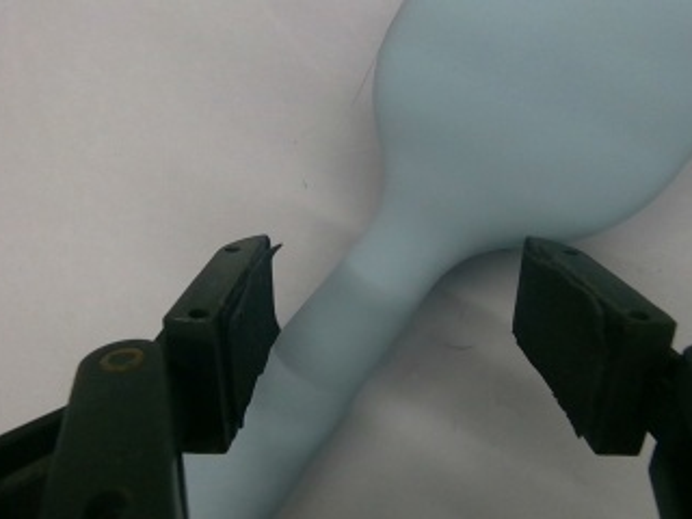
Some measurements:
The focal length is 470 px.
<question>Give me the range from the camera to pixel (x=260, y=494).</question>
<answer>101 mm</answer>
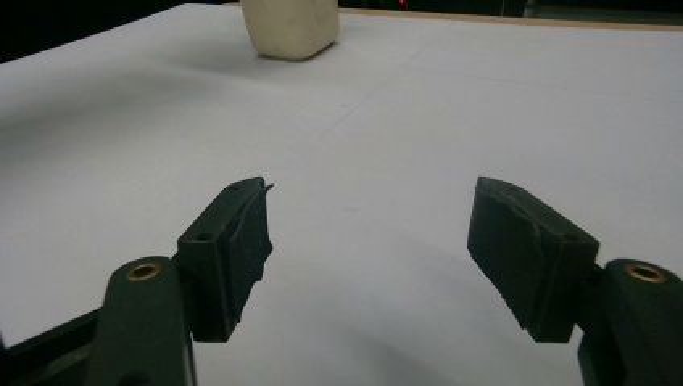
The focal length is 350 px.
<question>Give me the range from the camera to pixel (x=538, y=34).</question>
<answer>354 mm</answer>
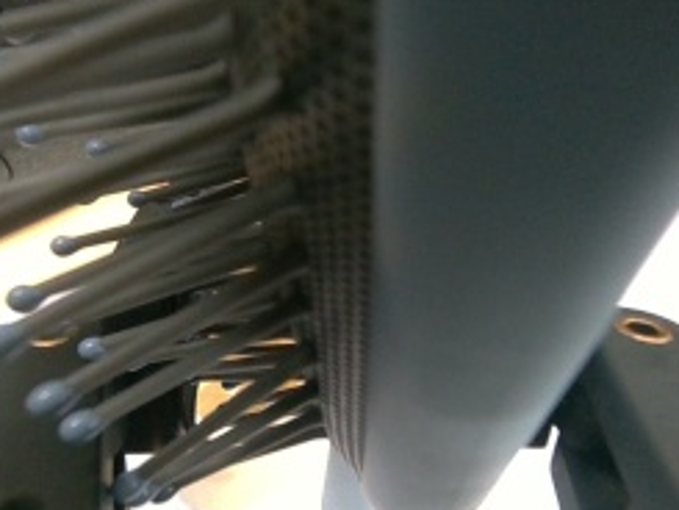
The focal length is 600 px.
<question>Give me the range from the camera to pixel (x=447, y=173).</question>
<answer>46 mm</answer>
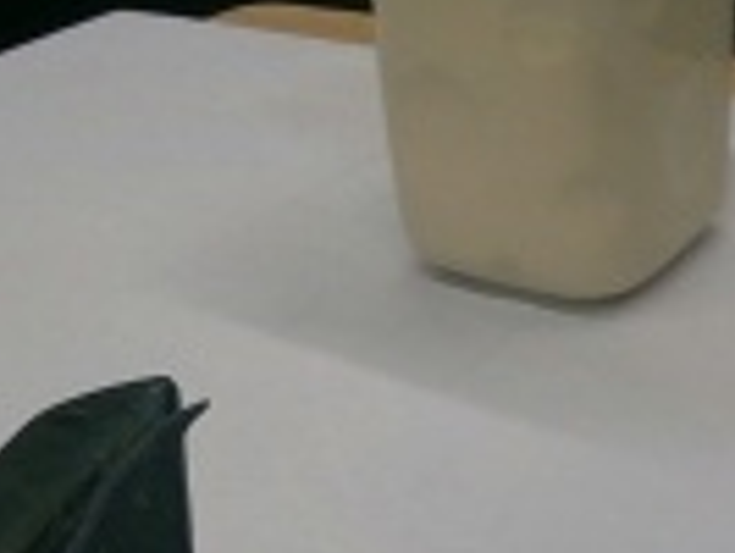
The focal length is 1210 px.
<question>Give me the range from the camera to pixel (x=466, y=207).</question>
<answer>331 mm</answer>
